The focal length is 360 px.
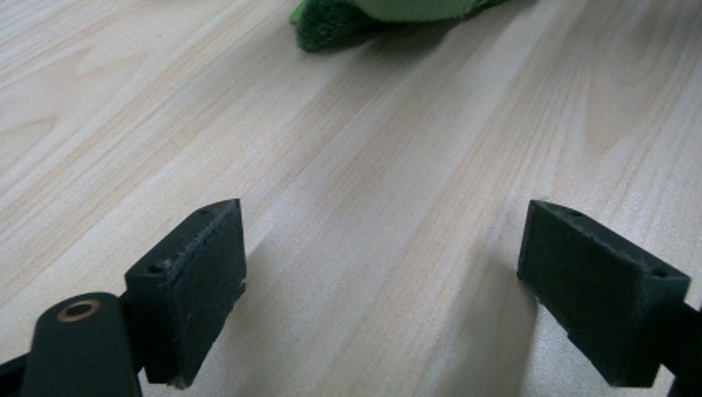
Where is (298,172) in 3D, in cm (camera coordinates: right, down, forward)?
(-1.7, -0.9, 12.0)

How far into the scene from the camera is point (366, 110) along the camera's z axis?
0.436 feet

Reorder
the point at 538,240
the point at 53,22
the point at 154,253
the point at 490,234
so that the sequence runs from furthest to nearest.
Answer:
the point at 53,22 > the point at 490,234 > the point at 538,240 > the point at 154,253

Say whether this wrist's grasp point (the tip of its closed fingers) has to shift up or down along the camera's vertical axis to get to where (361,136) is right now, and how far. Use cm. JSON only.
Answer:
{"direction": "up", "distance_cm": 2.9}

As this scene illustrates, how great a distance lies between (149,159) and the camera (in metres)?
0.123

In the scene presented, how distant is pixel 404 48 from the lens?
14.8 centimetres

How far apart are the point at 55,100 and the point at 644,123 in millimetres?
220

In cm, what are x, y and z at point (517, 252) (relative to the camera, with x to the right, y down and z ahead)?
(5.0, 1.6, 10.7)

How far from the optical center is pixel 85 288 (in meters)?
0.102

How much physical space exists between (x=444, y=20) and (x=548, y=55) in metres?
0.046

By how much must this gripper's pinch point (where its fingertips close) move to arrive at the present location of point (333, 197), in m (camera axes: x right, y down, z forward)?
(-0.015, -0.008, 0.002)

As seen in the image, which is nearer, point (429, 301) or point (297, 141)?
point (429, 301)

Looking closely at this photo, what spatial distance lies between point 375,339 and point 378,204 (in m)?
0.041

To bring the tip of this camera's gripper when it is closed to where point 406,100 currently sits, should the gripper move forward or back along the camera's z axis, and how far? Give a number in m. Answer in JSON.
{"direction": "forward", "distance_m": 0.022}

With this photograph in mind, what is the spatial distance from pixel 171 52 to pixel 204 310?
4.91 inches

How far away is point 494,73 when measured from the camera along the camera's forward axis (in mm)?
142

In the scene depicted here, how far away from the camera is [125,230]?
110 mm

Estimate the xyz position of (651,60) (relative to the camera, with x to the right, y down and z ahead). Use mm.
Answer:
(122, -56, 145)

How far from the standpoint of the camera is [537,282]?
87 mm

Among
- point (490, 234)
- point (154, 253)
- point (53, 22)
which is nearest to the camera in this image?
point (154, 253)

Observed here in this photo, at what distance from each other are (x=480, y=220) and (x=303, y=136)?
2.60 inches

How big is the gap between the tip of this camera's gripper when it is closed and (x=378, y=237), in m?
0.006

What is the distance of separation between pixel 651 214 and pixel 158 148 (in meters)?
0.165

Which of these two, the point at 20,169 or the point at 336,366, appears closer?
the point at 336,366

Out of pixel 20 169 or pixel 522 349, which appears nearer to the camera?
pixel 522 349

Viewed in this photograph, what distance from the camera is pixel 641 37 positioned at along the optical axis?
0.499ft

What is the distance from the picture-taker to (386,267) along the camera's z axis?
4.14 inches
